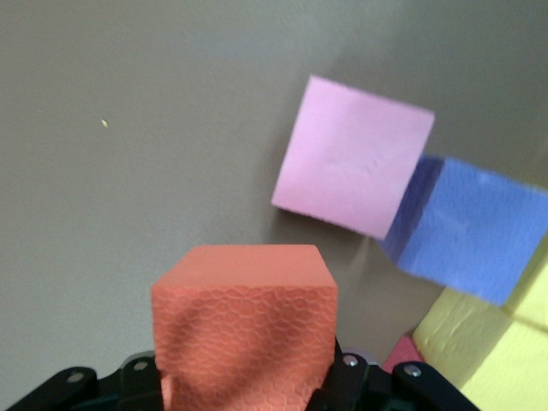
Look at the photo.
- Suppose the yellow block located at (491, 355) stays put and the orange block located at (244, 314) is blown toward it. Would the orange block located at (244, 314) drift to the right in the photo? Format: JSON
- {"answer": "yes"}
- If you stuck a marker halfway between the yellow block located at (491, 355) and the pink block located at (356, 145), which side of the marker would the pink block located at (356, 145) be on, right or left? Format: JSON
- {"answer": "left"}
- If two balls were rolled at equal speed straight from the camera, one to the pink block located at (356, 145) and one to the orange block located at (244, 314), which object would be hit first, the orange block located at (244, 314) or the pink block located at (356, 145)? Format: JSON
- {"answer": "the orange block"}
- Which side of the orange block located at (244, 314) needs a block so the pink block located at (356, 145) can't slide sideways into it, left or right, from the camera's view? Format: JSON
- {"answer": "right"}
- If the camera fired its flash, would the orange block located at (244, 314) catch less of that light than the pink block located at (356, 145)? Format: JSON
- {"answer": "no"}
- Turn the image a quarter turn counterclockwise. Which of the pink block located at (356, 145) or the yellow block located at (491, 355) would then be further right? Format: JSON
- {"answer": "the yellow block"}
